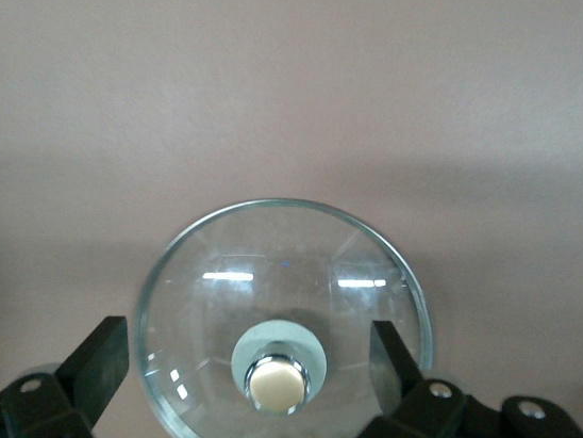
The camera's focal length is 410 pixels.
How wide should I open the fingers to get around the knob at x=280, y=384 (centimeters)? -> 4.0 cm.
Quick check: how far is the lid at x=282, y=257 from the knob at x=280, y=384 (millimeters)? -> 92 mm.
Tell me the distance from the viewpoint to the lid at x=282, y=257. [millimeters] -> 328 mm.
